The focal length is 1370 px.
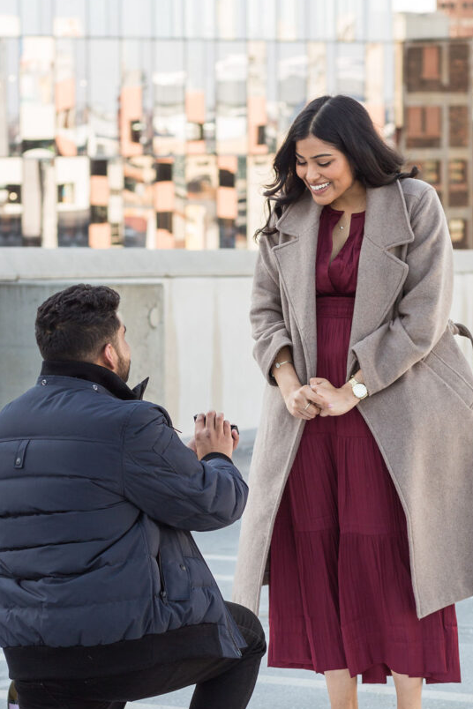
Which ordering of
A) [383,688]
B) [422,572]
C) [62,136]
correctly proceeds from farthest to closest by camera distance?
[62,136] → [383,688] → [422,572]

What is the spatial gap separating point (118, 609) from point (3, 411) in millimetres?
526

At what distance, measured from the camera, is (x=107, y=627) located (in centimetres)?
288

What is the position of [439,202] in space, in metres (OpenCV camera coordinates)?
(0.59, -0.44, 3.95)

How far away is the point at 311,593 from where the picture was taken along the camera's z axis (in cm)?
385

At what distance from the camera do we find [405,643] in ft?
12.4

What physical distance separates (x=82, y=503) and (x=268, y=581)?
1194 mm

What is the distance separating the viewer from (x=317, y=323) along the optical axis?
3.91m

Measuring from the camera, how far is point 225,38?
50306 millimetres

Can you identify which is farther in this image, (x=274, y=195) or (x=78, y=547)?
(x=274, y=195)

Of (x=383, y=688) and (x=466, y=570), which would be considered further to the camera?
(x=383, y=688)

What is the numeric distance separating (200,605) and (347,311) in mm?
1164

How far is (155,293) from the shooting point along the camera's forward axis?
9.46 meters

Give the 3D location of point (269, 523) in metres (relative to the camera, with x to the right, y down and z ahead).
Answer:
(0.09, 0.48, 3.87)

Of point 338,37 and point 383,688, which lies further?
point 338,37

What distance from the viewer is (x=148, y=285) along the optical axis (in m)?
9.41

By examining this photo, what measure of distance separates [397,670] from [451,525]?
43 cm

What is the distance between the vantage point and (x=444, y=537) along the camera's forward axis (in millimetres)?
3818

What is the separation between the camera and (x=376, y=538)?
3.79 meters

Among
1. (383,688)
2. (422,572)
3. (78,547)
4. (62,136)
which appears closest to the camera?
(78,547)

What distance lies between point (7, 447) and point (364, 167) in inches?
55.3

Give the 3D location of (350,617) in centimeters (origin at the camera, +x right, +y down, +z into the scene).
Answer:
(32, 74, 380)

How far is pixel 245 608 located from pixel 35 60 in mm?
46900
